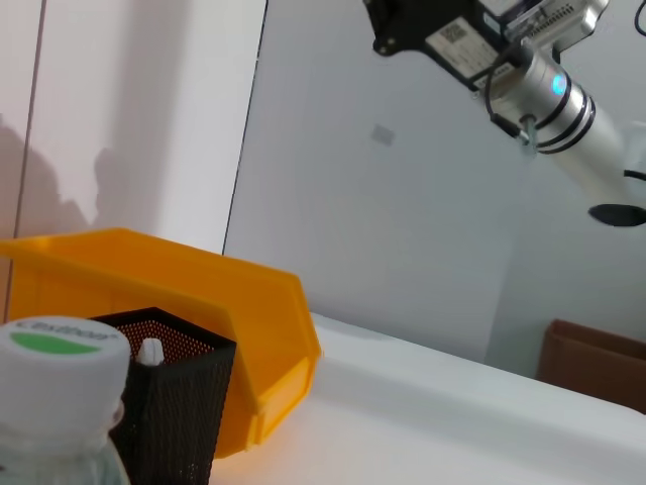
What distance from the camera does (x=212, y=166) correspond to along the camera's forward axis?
0.830 metres

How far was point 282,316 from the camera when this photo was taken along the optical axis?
1.730ft

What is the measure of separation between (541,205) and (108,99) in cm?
236.5

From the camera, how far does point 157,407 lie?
323 mm

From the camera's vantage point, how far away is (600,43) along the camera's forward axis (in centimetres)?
247.2

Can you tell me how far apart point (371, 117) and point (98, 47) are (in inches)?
15.49

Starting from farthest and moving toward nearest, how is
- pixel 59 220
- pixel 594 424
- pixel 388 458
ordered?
1. pixel 594 424
2. pixel 59 220
3. pixel 388 458

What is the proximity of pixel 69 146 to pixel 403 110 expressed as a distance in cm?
44.6

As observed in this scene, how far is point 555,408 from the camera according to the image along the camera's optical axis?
69.7 centimetres

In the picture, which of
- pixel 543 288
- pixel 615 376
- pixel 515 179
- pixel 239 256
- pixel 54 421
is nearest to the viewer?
pixel 54 421

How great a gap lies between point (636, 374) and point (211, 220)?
2034 mm

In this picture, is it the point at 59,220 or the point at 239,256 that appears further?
the point at 239,256

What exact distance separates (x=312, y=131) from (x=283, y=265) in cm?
19.9

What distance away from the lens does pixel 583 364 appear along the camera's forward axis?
2352mm

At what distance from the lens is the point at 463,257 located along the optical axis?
840 mm

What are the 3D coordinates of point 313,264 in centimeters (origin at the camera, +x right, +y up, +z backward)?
(-0.4, -2.7, -89.6)

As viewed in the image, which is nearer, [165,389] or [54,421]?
[54,421]

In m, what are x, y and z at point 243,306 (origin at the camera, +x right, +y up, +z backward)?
(-0.063, -0.053, -0.537)

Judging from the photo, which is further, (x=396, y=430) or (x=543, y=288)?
(x=543, y=288)

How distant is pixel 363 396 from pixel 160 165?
0.348 meters

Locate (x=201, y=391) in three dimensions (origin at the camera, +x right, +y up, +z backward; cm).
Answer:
(-6.5, -8.3, -35.2)

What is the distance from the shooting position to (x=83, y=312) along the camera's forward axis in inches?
17.24

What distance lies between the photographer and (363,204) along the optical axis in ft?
2.841
